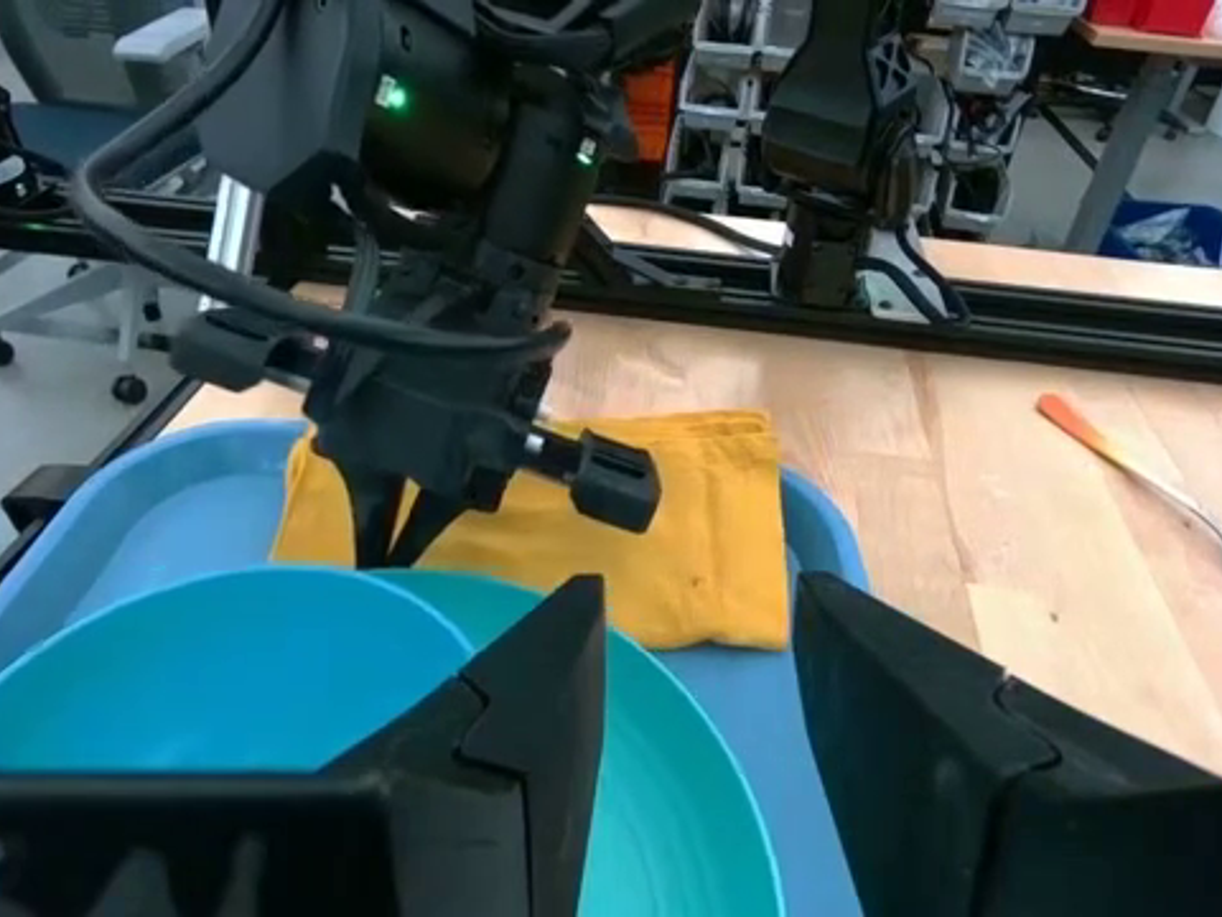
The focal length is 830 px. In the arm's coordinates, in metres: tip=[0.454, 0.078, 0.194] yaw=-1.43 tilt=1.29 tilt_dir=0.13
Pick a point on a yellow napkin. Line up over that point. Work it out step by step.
Yellow napkin: pixel (691, 523)
Where the gripper would land: below the image
Error right in the image ~ 0.027 m
Error up in the image ~ 0.207 m
Image right, in the arm's axes = (cos(yaw), sin(yaw)) = (cos(-1.43), sin(-1.43)) = (0.140, -0.990)
Image up, in the arm's axes = (-sin(yaw), cos(yaw)) = (0.990, 0.140)
Move = error right * image right + error up * image up = 0.027 * (0.140, -0.990) + 0.207 * (0.990, 0.140) = (0.209, 0.002) m
New position = tip + move = (0.454, 0.078) + (0.209, 0.002) = (0.663, 0.080) m
Length of the move = sqrt(0.209**2 + 0.002**2) = 0.209 m
Lined up before moving (within 0.02 m)? 0.209 >= 0.02, so no
